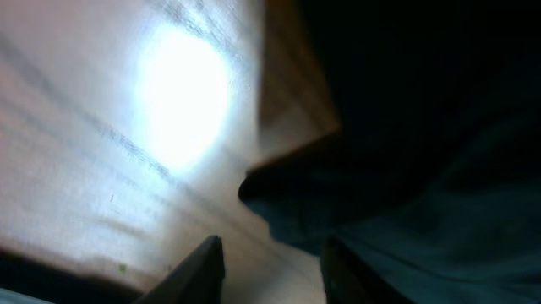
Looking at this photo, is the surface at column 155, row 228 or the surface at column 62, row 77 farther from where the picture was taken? the surface at column 155, row 228
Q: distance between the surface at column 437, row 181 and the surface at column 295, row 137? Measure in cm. ~7 centimetres
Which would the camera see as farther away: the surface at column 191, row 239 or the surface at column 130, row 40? the surface at column 191, row 239
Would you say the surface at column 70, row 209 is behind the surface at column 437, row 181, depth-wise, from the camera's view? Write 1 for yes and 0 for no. 1
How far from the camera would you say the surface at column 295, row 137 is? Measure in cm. ~12 centimetres
